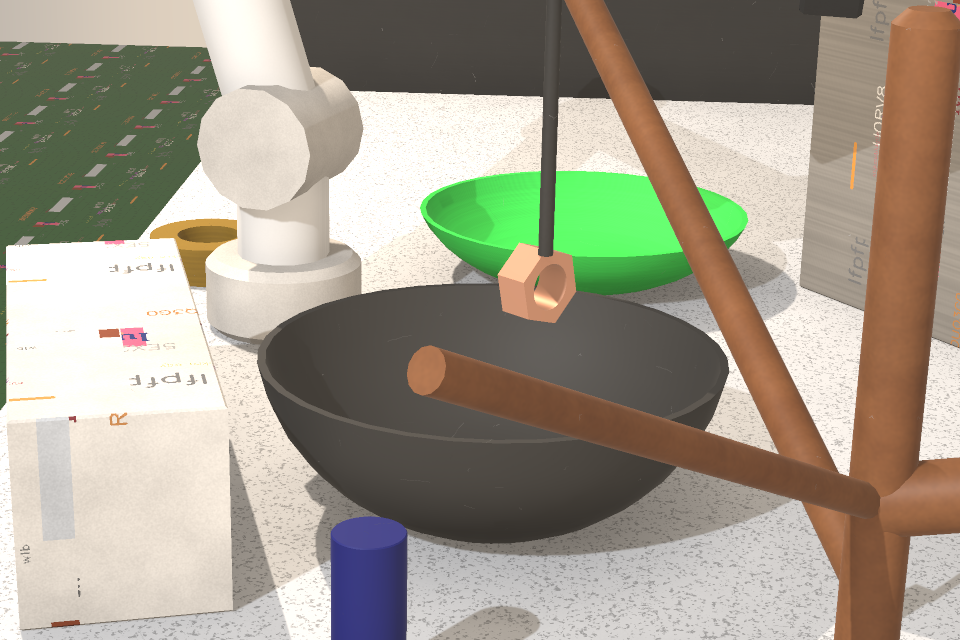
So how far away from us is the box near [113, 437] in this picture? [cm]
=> It's about 56.4 cm away.
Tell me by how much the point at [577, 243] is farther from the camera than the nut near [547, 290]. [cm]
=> It's 57.3 cm deeper.
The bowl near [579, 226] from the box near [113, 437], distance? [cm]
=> That's roughly 48.1 cm.
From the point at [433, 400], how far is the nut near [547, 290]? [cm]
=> Close to 31.1 cm.
